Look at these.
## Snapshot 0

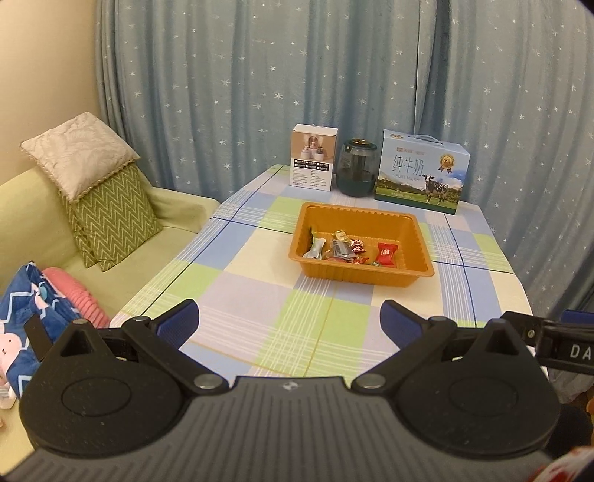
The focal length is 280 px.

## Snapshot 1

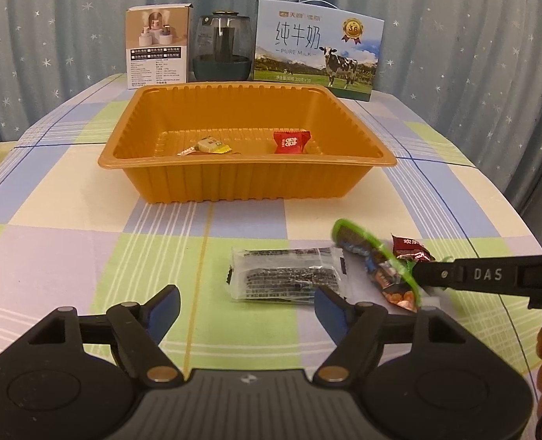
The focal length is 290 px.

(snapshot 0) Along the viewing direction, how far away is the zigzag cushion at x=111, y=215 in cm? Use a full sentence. The zigzag cushion at x=111, y=215 lies at roughly 98.4 centimeters from the camera.
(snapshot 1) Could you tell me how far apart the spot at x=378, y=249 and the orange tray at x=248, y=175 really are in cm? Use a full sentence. Measured point to point, the spot at x=378, y=249 and the orange tray at x=248, y=175 are 12.5 centimeters apart.
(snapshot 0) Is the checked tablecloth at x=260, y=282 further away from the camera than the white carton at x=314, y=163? Nope
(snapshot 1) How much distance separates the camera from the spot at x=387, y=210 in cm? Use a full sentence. The distance between the camera and the spot at x=387, y=210 comes out to 30.5 centimeters.
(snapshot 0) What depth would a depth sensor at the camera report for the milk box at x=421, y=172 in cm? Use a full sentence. Measured from the camera, the milk box at x=421, y=172 is 73.6 centimeters away.
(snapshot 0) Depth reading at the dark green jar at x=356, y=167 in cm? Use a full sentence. From where the picture was taken, the dark green jar at x=356, y=167 is about 78.9 centimeters away.
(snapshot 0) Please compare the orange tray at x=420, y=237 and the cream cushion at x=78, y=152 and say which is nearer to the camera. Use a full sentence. Between the orange tray at x=420, y=237 and the cream cushion at x=78, y=152, the one that comes first in depth is the orange tray.
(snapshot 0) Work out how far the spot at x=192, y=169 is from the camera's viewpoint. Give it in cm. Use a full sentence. The picture puts the spot at x=192, y=169 at a depth of 127.4 centimeters.
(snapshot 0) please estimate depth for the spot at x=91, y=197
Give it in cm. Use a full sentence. Seen from the camera, the spot at x=91, y=197 lies at a depth of 89.8 centimeters.
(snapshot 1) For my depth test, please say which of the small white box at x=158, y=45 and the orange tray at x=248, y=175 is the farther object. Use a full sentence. Of the two, the small white box at x=158, y=45 and the orange tray at x=248, y=175, the farther is the small white box.
